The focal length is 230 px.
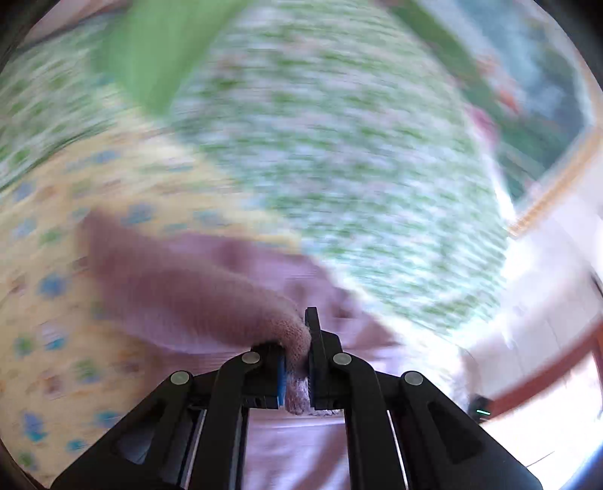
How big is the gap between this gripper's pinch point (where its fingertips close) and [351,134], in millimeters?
286

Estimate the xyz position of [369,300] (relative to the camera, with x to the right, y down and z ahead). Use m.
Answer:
(0.179, 0.116, 0.550)

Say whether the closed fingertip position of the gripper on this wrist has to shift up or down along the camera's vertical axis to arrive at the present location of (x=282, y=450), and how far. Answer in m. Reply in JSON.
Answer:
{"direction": "down", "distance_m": 0.251}

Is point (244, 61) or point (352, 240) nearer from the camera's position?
point (244, 61)

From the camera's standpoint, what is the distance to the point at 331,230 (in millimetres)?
426

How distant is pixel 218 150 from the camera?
1.107ft

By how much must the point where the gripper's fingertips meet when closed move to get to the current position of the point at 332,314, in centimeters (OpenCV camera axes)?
(6.8, 8.0, 29.6)

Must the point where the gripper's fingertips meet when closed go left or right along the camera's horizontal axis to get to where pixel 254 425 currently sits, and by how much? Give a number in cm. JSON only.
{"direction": "left", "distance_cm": 5.8}

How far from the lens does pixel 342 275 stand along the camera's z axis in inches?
19.91

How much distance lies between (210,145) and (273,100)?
128mm

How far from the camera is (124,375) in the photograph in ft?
0.601

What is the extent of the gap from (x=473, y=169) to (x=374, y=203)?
0.260 m

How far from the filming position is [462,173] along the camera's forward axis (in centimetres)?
36.4

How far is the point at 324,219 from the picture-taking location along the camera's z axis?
0.411 m

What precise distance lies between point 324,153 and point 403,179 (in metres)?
0.143

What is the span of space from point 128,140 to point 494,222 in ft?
2.730

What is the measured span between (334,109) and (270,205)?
0.200 metres

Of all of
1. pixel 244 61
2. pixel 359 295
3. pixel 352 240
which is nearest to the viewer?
pixel 244 61

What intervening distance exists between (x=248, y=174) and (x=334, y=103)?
18.1 cm

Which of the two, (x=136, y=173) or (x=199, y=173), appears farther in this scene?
(x=199, y=173)

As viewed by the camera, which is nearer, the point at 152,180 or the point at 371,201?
the point at 152,180

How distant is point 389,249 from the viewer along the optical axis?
17.59 inches

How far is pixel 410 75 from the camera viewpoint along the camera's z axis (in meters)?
0.265

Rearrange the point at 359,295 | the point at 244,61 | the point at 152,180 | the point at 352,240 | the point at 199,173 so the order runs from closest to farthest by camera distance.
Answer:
the point at 244,61 < the point at 152,180 < the point at 199,173 < the point at 352,240 < the point at 359,295

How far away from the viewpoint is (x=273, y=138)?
0.317 metres

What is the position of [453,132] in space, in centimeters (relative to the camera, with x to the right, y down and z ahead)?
(29.6, -22.9, 32.0)

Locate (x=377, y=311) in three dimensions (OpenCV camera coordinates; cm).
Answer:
(20.6, 14.8, 55.9)
